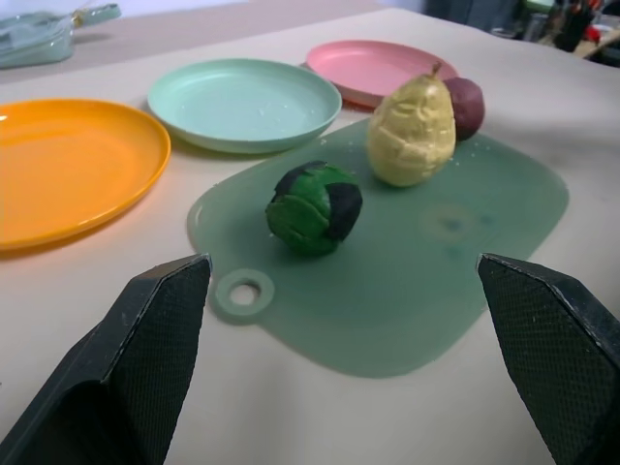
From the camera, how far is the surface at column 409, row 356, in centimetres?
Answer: 20.2 cm.
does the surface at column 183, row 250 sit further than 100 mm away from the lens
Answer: Yep.
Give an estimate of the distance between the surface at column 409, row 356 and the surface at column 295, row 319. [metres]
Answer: 0.064 m.
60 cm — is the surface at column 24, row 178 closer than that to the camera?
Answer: Yep.
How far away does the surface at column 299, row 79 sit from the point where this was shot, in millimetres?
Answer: 444 mm.
